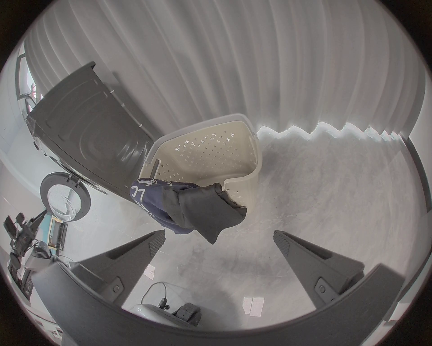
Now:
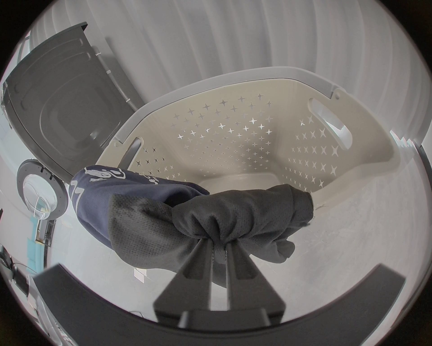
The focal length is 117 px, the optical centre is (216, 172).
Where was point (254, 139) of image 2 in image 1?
[227, 153]
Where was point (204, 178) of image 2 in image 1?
[200, 179]
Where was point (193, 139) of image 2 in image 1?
[190, 156]
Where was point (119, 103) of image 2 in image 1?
[134, 128]
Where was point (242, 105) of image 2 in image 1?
[216, 136]
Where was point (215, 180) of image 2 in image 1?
[207, 179]
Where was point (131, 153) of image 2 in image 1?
[155, 168]
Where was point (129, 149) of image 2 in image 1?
[153, 166]
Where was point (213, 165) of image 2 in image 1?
[205, 170]
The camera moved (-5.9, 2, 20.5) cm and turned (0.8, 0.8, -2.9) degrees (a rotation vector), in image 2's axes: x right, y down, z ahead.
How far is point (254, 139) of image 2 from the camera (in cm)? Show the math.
Same point in image 1: (227, 153)
Lens distortion: small
Without the rotation = (227, 153) rotated by (-0.8, -0.8, 2.9) degrees = (226, 155)
Shift in x = 226 - 254 = -28 px
Pixels from centre = 226 - 216 = 10 px
Depth = (focal length * move right - pixels from centre * move ahead) / shift = (117 * (-5.9) - 10 * 20.5) / (-28) = (-690.3 - 205) / (-28) = -895.3 / (-28) = 32.0 cm
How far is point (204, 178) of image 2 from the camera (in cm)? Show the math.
Same point in image 1: (200, 179)
Lens distortion: small
Without the rotation = (200, 179) rotated by (-0.8, -0.8, 2.9) degrees = (198, 180)
Shift in x = 198 - 204 = -6 px, too small to triangulate
Depth by eye ~ 49.0 cm
